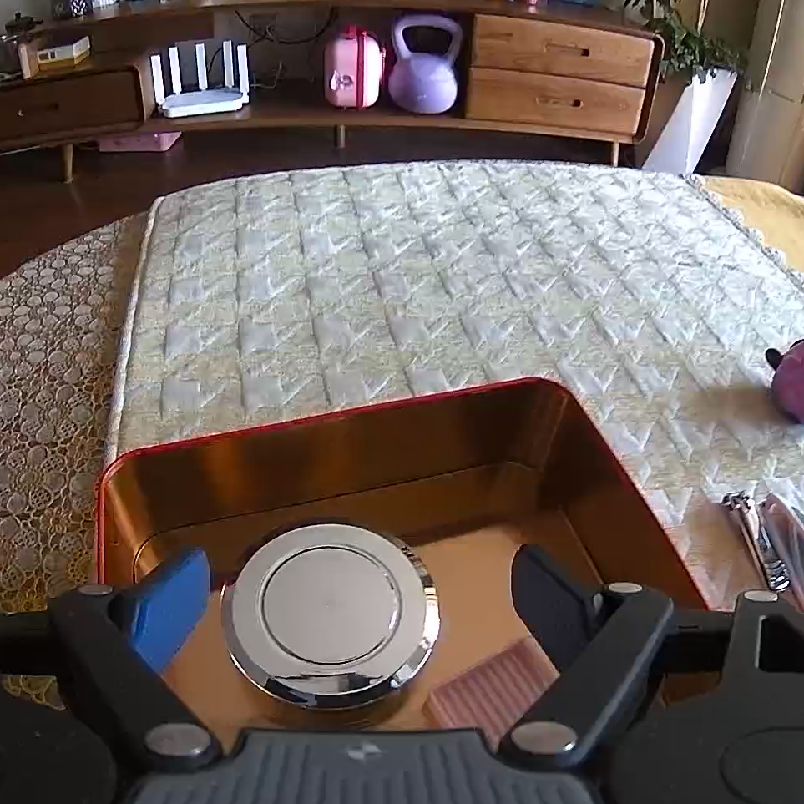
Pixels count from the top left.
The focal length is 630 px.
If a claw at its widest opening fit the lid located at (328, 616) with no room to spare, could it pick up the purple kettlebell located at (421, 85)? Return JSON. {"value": "no"}
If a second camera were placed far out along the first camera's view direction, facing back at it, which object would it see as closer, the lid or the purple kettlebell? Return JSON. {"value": "the purple kettlebell"}
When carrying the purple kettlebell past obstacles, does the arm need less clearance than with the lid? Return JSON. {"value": "no"}
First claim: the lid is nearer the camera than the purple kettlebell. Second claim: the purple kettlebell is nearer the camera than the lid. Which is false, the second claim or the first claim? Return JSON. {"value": "the second claim"}
